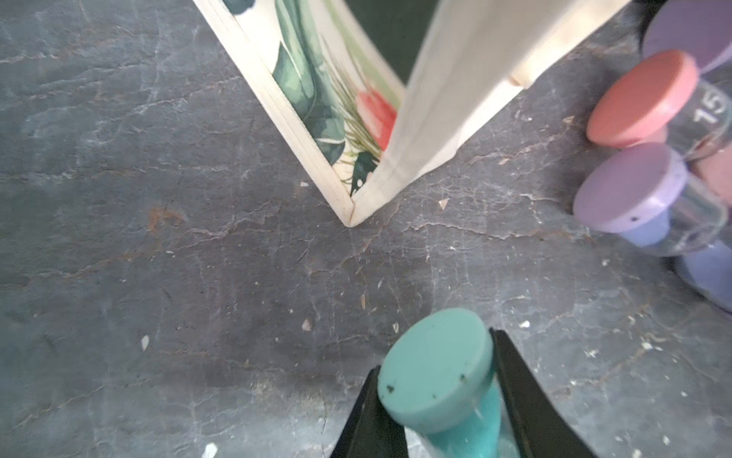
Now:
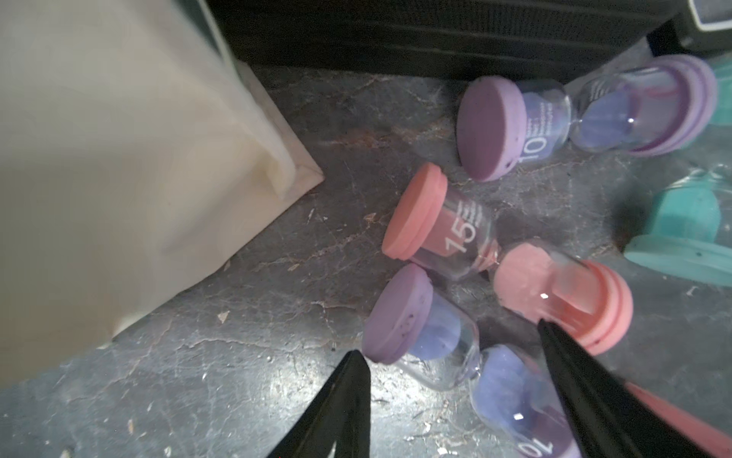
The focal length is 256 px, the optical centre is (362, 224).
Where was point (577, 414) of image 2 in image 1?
on the gripper
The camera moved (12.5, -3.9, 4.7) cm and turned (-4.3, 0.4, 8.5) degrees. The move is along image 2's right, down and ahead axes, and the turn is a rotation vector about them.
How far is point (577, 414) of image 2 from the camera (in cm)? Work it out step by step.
In image 1: it moves with the camera, so can't triangulate
Estimated depth ≈ 7.0 cm
